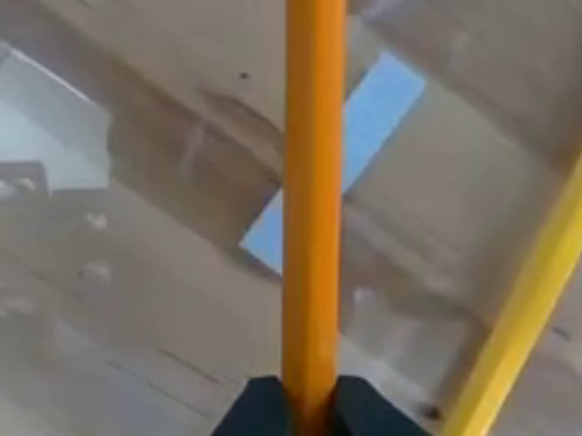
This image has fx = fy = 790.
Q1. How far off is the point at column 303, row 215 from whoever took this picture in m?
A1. 0.094 m

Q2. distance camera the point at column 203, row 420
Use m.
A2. 0.145 m

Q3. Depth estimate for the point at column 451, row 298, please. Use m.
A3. 0.146 m

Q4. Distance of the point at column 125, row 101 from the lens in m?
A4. 0.132 m

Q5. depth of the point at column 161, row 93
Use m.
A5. 0.133 m

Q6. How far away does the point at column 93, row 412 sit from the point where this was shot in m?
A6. 0.142 m

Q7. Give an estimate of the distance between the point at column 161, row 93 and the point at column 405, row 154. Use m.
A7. 0.043 m

